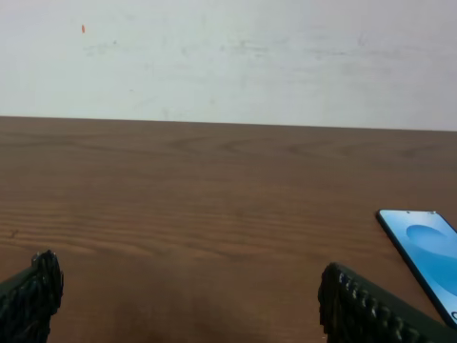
What distance lies between the phone at (x=453, y=272) and the tips of the gripper? [centimeters] Reply in plain English.
Answer:
I'd put it at 33.1 cm.
